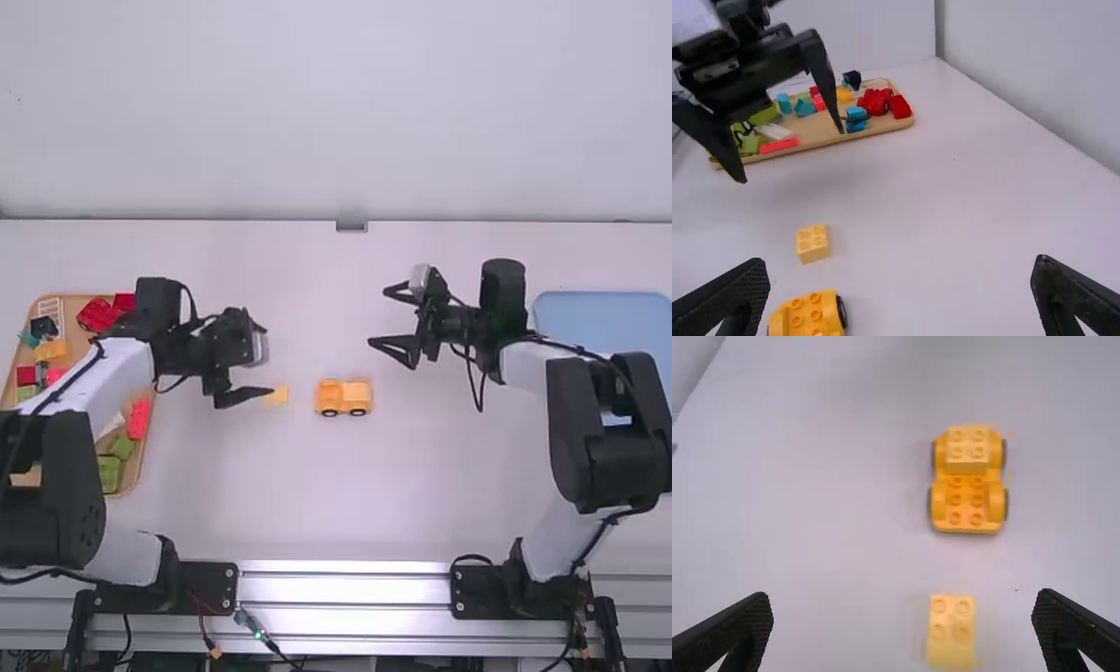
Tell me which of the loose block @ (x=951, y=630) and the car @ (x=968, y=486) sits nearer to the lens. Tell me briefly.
the loose block

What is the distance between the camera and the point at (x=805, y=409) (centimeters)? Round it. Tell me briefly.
Depth: 33 cm.

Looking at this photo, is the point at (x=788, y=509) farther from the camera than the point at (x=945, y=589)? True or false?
true

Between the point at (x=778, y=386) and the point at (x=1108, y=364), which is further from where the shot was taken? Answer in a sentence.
It's the point at (x=778, y=386).

